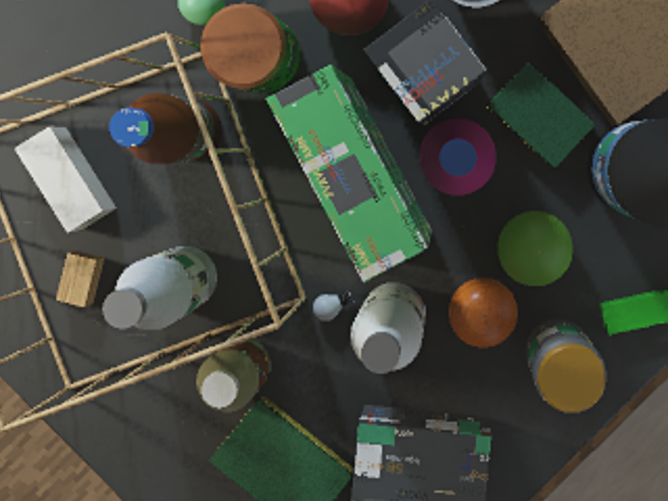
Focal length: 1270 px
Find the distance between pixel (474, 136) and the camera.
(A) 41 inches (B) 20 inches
A
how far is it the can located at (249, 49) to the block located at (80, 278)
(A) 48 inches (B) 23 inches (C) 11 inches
C
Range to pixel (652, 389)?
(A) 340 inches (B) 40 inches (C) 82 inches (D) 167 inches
C
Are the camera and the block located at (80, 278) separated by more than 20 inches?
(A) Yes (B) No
A
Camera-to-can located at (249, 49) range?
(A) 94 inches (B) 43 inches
B
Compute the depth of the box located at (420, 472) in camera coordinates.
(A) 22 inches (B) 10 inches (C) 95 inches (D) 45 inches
D
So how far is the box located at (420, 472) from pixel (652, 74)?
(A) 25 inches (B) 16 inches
B
